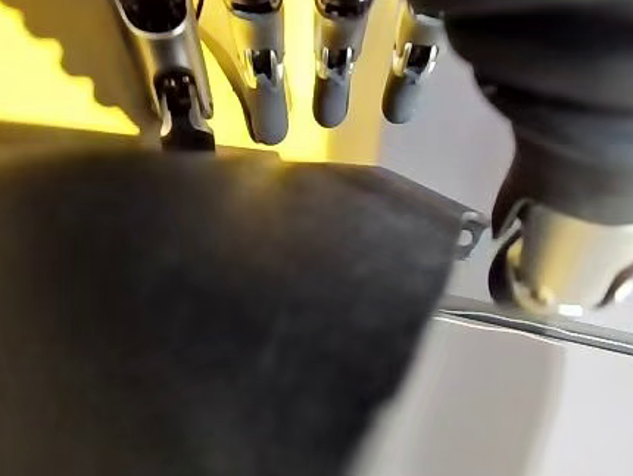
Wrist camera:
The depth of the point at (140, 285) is 76 mm.
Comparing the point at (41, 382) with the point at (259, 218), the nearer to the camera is the point at (41, 382).
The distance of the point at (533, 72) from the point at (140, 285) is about 66 mm.
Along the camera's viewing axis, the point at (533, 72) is 52 mm out.
